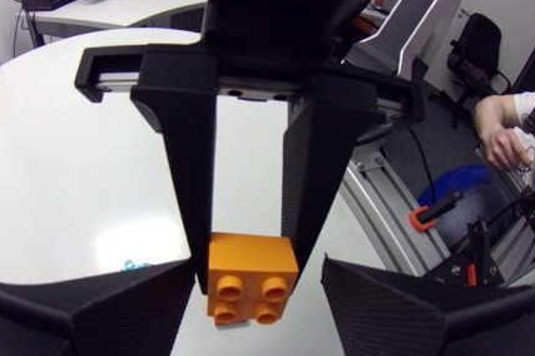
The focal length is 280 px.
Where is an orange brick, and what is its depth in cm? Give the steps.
Location: (249, 277)
Edges: (206, 278), (294, 283)
Size in pixels = √((294 − 206)² + (283 − 278)²) = 88 px
Physical size ≈ 3.1 cm
Distance from the camera = focal length × physical size ÷ size in pixels = 280 × 3.1 ÷ 88 = 9.9 cm
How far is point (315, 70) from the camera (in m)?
0.10
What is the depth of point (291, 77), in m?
0.11
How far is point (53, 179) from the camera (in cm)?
30.4
